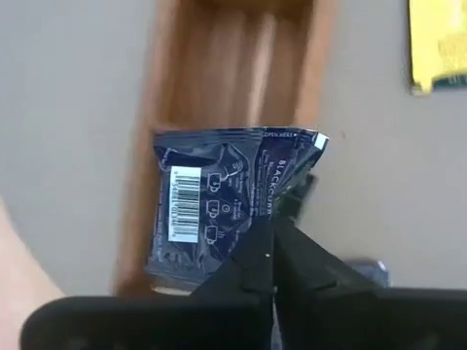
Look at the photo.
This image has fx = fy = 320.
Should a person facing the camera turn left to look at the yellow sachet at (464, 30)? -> yes
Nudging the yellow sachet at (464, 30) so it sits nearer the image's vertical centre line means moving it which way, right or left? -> left
